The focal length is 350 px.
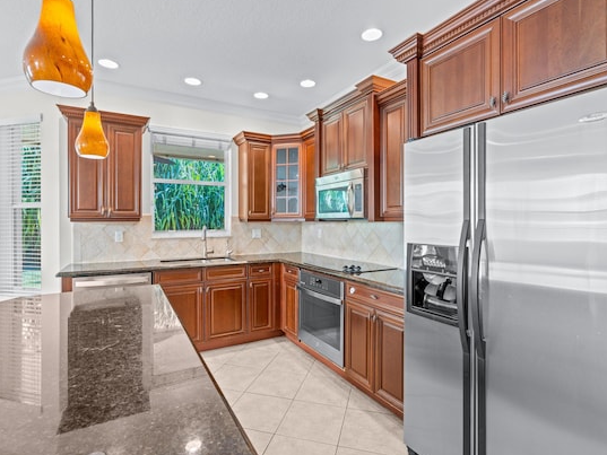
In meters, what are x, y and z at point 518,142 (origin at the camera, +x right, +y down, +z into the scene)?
(0.89, -0.35, 1.42)

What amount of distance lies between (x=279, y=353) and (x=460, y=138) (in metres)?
2.82

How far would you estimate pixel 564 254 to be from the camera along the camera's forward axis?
127cm

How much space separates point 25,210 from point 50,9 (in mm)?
3450

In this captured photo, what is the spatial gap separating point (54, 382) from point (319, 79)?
3.39m

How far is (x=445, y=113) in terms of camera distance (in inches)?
75.9

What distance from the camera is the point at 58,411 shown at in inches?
29.9

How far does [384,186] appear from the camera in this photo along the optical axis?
2892 millimetres

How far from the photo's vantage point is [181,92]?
3.94 metres

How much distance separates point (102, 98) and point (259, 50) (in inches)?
77.3

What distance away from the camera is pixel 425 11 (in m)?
2.41

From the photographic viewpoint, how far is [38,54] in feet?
3.49

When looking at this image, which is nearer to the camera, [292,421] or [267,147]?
[292,421]

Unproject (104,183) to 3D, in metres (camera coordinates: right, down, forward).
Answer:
(-1.99, -0.44, 3.46)

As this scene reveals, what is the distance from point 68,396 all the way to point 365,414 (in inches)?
85.6

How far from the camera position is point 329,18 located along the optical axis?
2480 mm

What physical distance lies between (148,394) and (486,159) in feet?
5.10

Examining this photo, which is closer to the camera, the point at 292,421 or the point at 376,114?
the point at 292,421

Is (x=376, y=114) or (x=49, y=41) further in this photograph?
(x=376, y=114)

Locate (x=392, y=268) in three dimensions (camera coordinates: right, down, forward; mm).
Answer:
(843, 383, 3260)

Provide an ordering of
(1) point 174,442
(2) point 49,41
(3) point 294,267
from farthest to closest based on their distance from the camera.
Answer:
(3) point 294,267
(2) point 49,41
(1) point 174,442

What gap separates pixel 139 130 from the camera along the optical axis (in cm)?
363

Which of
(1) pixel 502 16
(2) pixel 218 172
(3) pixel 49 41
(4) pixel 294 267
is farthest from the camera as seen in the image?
(2) pixel 218 172
